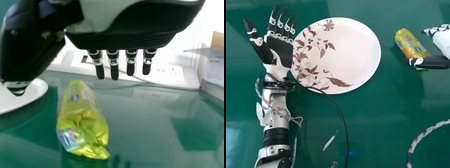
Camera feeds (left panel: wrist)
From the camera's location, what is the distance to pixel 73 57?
0.554m

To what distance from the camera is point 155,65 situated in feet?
1.830

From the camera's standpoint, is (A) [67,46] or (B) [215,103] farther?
(A) [67,46]

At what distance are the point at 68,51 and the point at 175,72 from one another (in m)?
0.497

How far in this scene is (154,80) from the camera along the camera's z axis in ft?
1.694

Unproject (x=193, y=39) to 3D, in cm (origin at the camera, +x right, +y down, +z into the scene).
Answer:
(34.7, -20.7, 55.9)

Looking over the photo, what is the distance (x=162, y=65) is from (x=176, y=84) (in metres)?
0.109

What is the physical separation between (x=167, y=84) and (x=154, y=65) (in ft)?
0.337

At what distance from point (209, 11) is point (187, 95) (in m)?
0.465

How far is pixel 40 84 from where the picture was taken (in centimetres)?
29.2

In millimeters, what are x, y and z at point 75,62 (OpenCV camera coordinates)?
(-198, -88, 540)

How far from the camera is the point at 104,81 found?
1.557 ft

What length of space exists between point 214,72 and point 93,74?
495mm

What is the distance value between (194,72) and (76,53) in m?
0.553

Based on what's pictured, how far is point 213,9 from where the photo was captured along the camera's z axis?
509mm

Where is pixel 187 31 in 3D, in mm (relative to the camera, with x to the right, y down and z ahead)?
(313, -245, 554)

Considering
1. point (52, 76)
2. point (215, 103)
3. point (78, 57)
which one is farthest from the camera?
point (78, 57)

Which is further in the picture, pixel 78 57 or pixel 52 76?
pixel 78 57

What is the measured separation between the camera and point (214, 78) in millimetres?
450

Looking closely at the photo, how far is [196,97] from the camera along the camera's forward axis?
0.427 meters

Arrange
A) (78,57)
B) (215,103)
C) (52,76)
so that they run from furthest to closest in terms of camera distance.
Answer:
(78,57) > (52,76) > (215,103)

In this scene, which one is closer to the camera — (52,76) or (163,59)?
(52,76)

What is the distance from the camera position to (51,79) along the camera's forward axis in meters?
0.416
